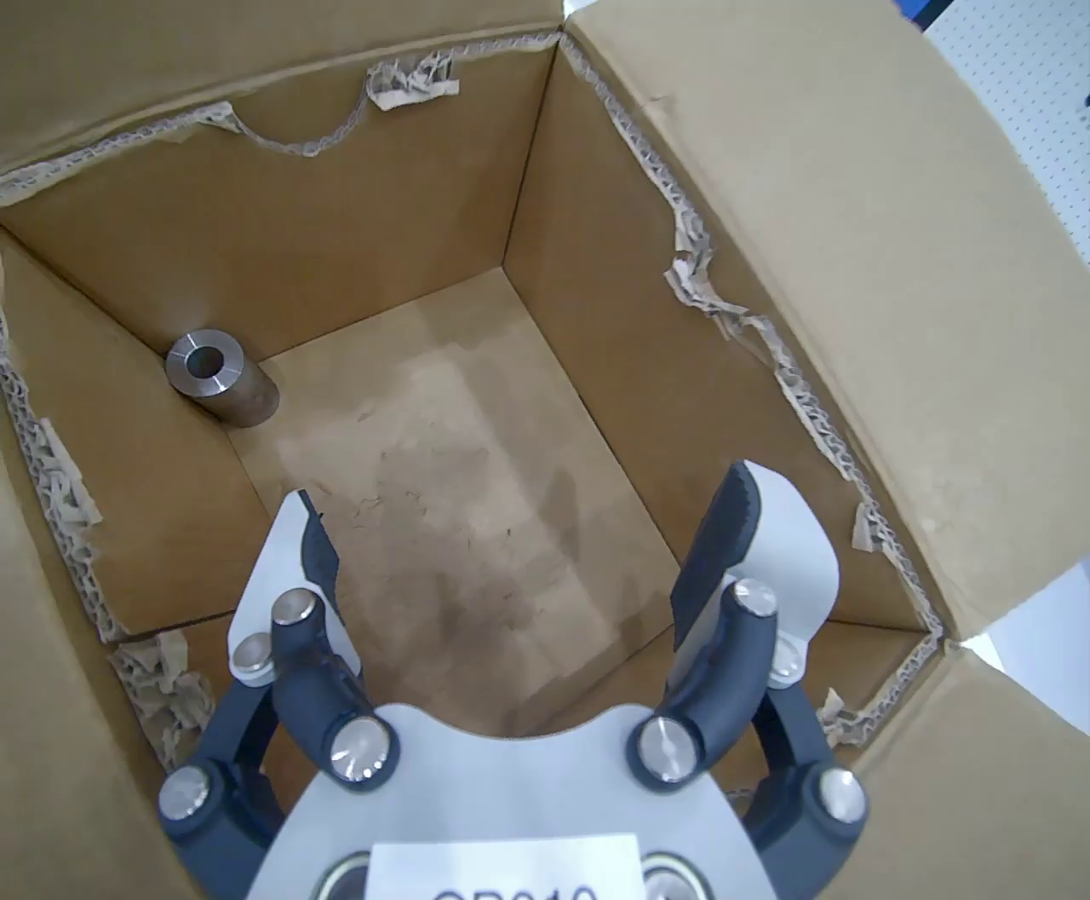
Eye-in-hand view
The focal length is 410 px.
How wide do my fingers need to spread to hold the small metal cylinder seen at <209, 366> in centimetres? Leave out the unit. 3.5
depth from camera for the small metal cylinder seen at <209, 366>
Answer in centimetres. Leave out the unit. 21.9
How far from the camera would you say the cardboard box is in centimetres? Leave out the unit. 29.2
